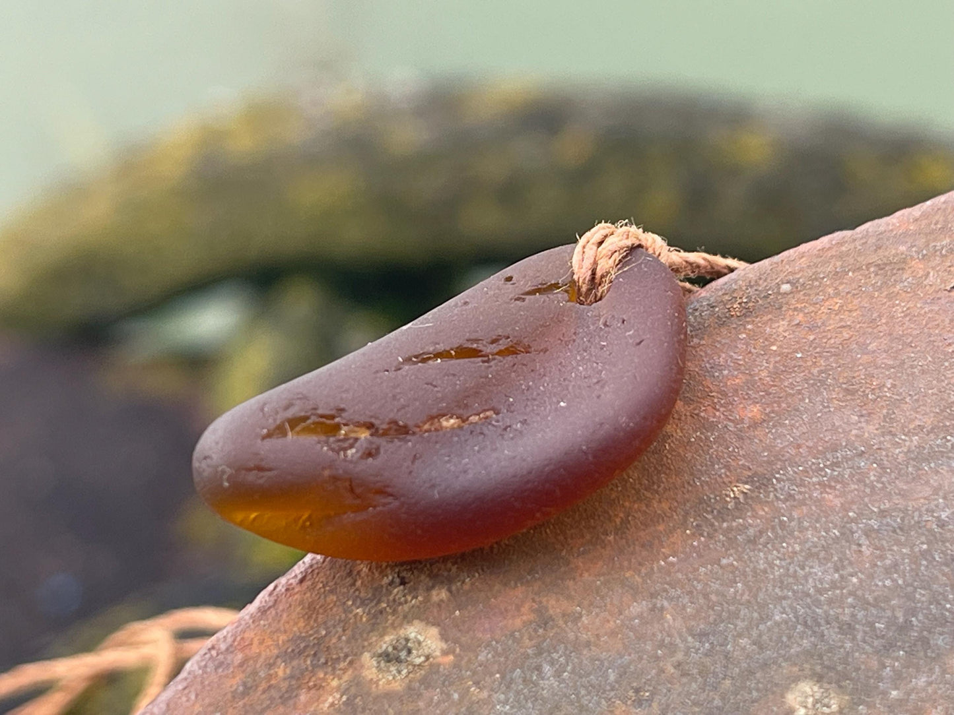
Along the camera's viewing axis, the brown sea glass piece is 6 centimetres out.
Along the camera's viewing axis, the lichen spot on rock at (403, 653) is 6 centimetres out.
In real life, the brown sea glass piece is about 3 centimetres long.
